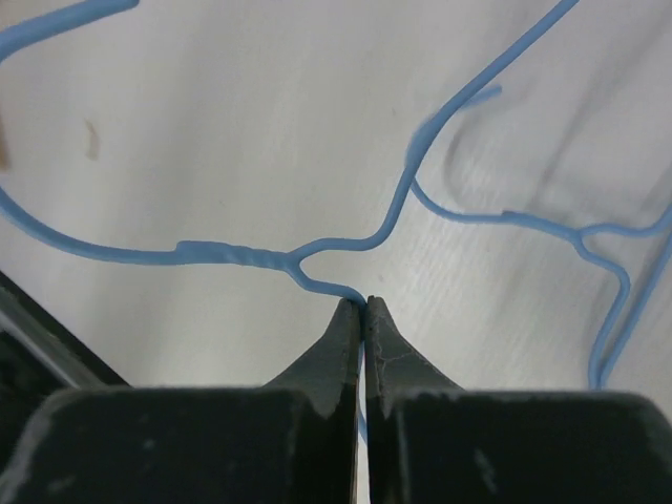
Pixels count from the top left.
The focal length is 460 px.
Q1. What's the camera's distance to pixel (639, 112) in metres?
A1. Approx. 0.172 m

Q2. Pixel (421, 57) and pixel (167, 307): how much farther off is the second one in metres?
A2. Approx. 0.107 m

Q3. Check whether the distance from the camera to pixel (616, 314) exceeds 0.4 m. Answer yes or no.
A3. No

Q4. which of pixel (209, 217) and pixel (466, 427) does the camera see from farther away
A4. Pixel (209, 217)

